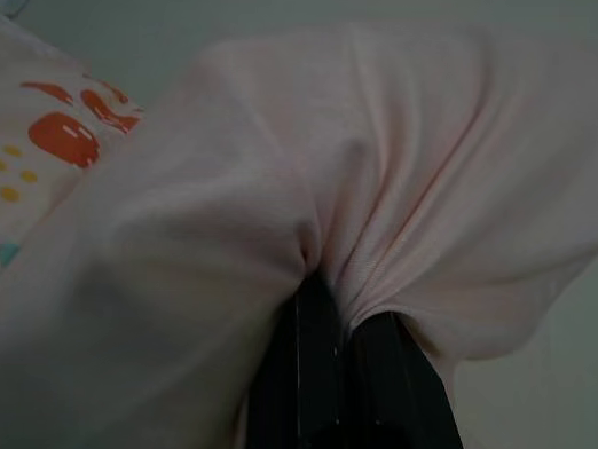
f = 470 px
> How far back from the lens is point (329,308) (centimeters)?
8.1cm
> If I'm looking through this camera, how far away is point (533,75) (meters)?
0.126m
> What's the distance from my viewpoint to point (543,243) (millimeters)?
108mm
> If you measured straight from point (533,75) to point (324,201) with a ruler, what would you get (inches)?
3.0in
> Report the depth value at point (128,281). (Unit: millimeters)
79mm
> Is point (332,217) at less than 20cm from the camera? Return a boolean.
True
